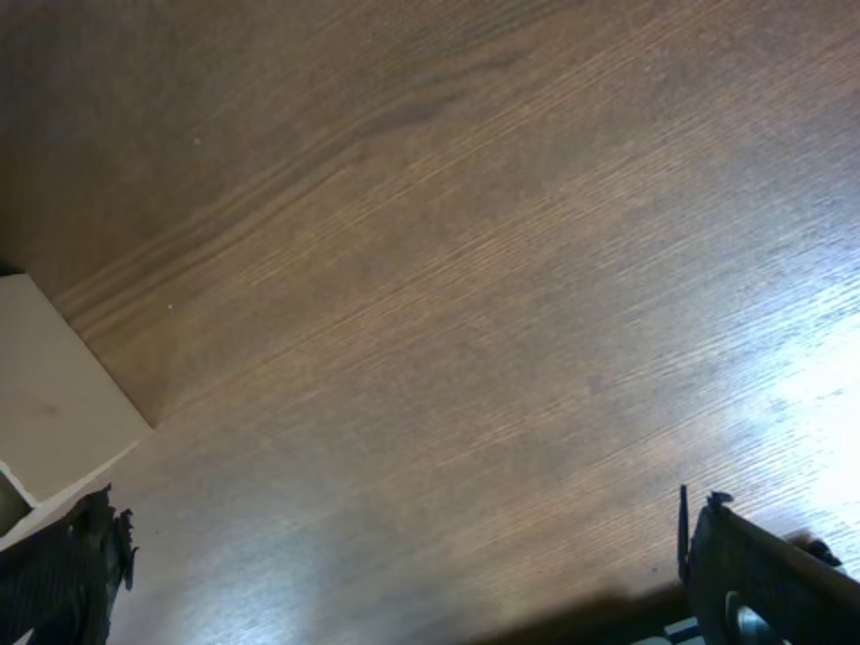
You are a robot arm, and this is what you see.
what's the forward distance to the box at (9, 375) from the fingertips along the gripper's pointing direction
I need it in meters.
About 0.209 m along the axis.
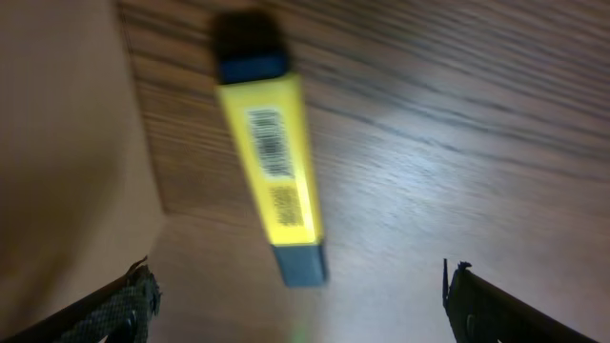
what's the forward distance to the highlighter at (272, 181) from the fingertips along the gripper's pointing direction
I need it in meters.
About 0.033 m along the axis.
